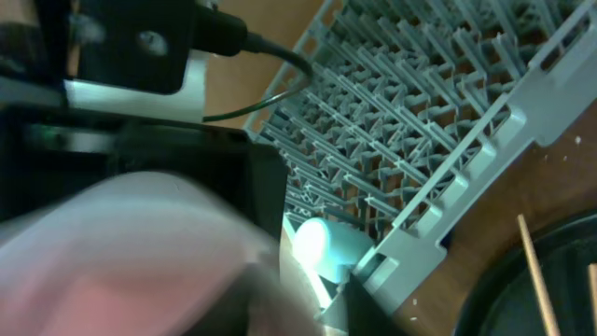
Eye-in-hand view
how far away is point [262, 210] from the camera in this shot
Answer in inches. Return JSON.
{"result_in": 4.7}
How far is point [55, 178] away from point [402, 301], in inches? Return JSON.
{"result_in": 14.7}
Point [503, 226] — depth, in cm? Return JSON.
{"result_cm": 32.0}
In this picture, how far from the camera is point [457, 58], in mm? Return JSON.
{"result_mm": 429}
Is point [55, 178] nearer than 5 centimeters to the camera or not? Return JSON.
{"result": false}
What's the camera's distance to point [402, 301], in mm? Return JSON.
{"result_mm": 369}
